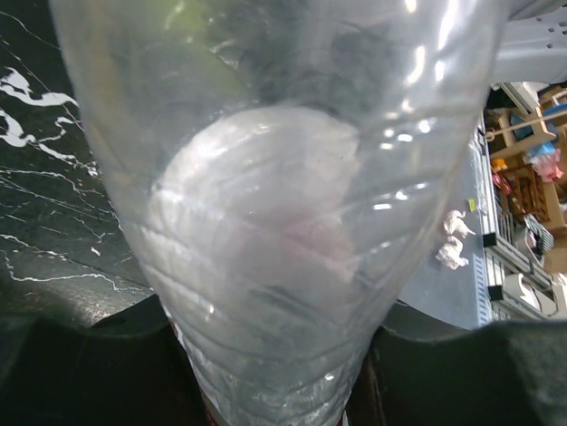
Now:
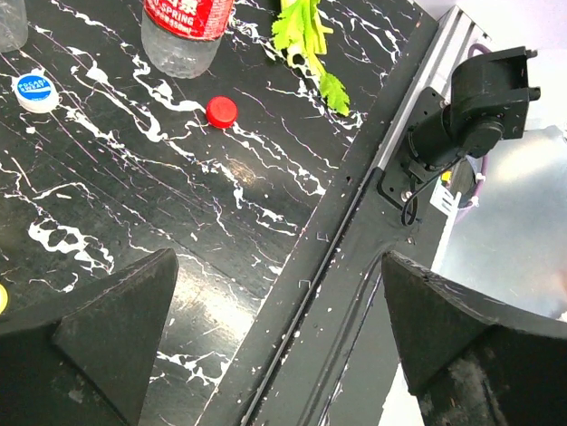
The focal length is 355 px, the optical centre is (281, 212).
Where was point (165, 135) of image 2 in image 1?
[31, 137]
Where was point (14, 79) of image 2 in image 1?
out of view
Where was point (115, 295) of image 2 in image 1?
on the gripper
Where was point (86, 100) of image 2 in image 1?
out of view
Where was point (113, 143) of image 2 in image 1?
out of view
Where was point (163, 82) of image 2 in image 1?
[13, 72]
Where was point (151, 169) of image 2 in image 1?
[22, 181]
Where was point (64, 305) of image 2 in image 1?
on the gripper
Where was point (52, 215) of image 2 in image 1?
out of view
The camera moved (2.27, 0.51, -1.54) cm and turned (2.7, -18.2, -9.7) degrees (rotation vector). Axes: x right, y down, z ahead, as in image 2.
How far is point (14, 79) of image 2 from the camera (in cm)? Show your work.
Match in image 1: out of view, so can't triangulate
Depth by eye ≈ 30.7 cm
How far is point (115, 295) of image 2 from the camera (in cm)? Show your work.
Match in image 1: it moves with the camera, so can't triangulate
Depth by eye ≈ 9.7 cm
